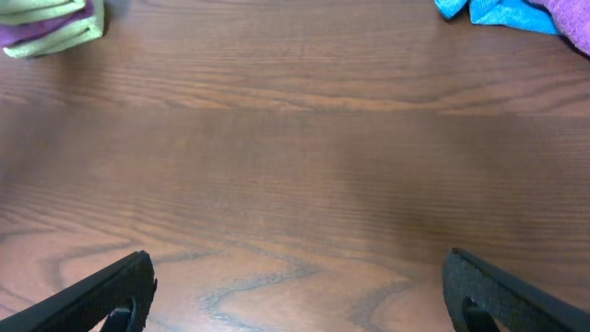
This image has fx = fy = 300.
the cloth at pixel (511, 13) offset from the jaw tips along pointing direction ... 32.3 centimeters
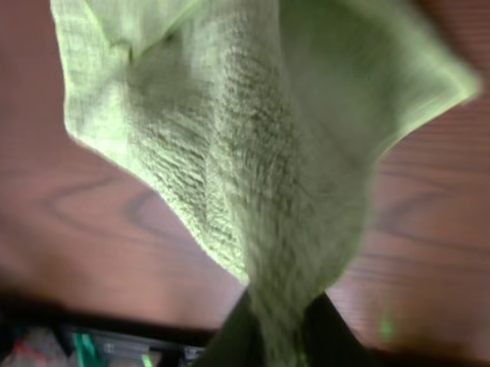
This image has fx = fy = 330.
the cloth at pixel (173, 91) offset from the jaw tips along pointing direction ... 14.5 centimeters
